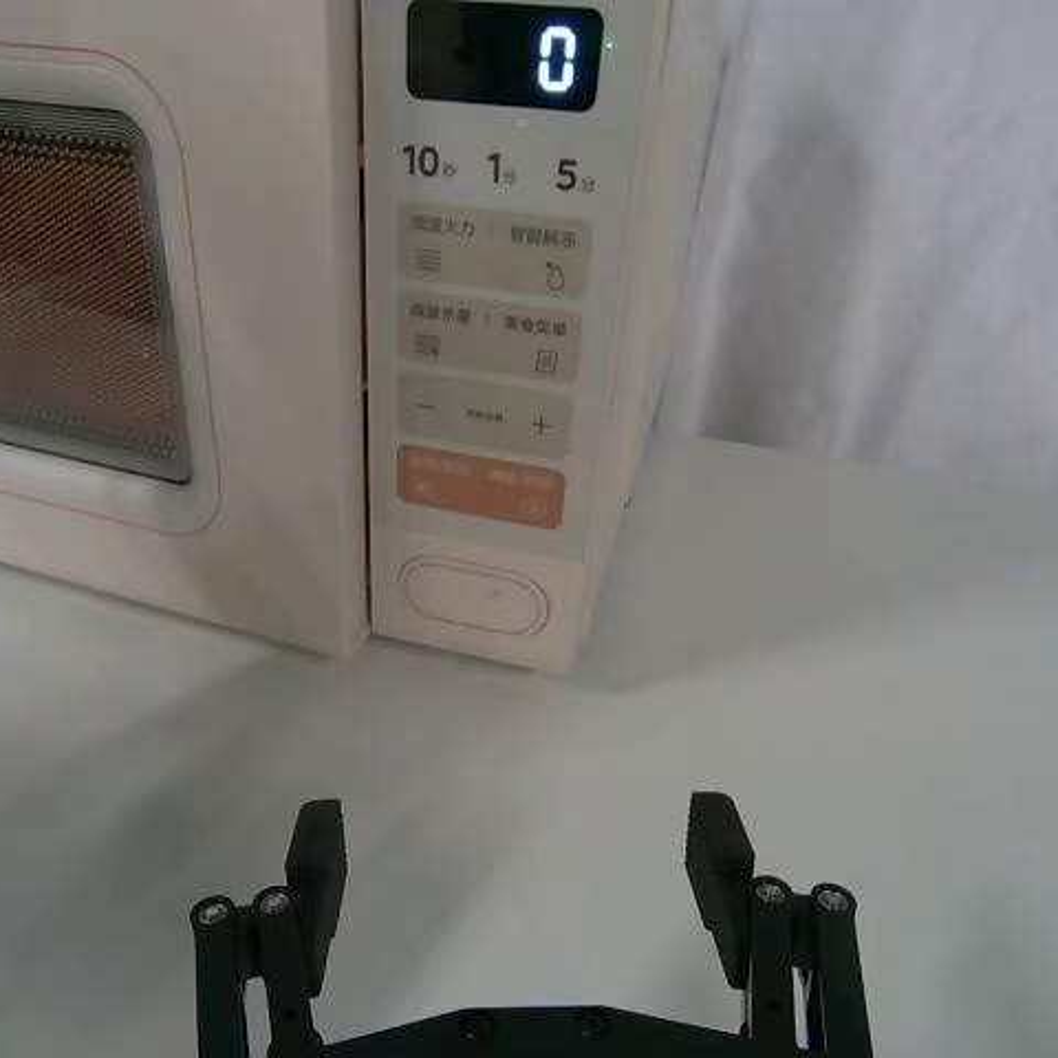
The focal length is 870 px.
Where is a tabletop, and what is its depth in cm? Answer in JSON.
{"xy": [918, 664], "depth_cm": 36.7}
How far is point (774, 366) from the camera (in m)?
0.59
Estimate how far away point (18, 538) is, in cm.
37.8
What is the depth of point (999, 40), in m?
0.47
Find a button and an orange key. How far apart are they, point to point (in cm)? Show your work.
Button: pixel (481, 598), depth ~ 32.0 cm
Orange key: pixel (477, 488), depth ~ 29.6 cm
Offset in the image plane ~ 3.9 cm
Depth offset = 32.0 - 29.6 = 2.4 cm
Distance = sqrt(offset in the image plane**2 + depth offset**2) = sqrt(3.9**2 + 2.4**2) = 4.6 cm
